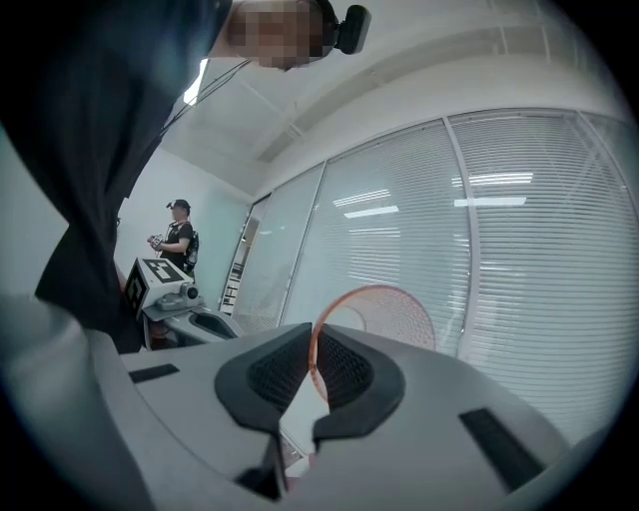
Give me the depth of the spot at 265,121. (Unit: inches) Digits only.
87.2
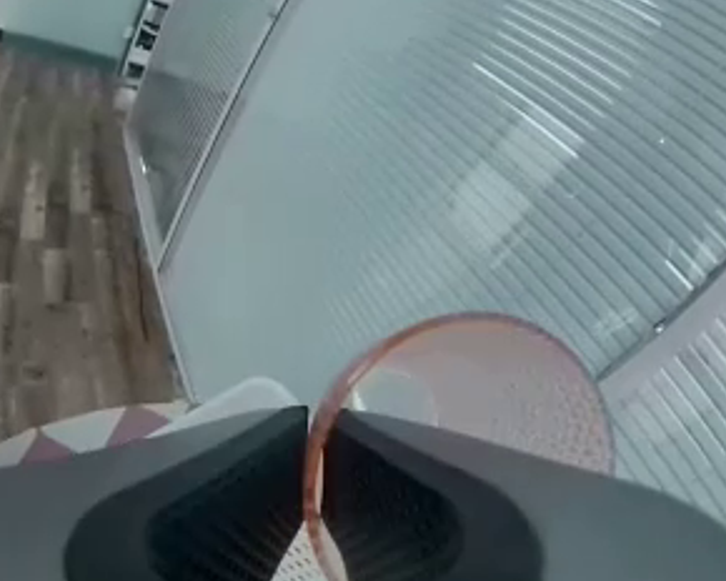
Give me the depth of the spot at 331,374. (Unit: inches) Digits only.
31.4
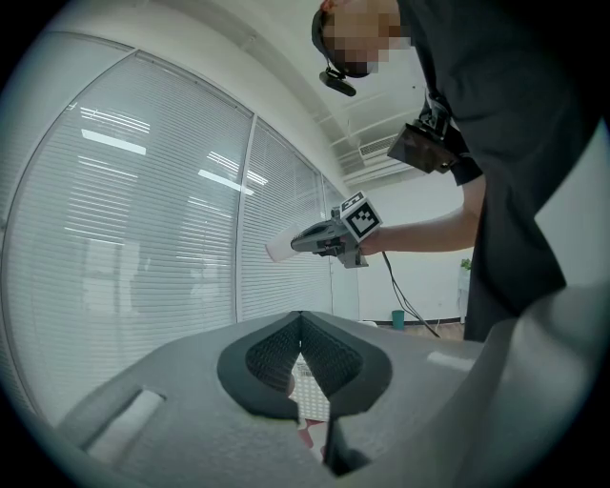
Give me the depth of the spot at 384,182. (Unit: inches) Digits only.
101.5
